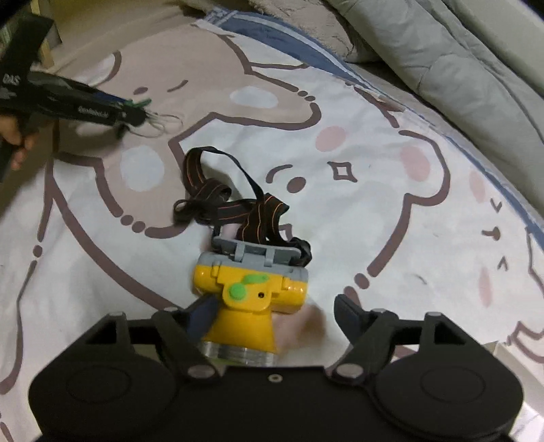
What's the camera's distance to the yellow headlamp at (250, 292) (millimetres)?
The depth is 128mm.
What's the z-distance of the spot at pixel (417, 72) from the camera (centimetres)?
Somewhere near 34.9cm.
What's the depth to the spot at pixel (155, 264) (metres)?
It's 0.186m away.
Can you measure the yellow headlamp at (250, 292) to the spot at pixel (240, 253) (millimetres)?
Looks like 27mm.
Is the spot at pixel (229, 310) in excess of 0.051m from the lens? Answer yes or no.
Yes.
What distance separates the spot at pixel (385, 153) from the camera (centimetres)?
26.5cm from the camera.
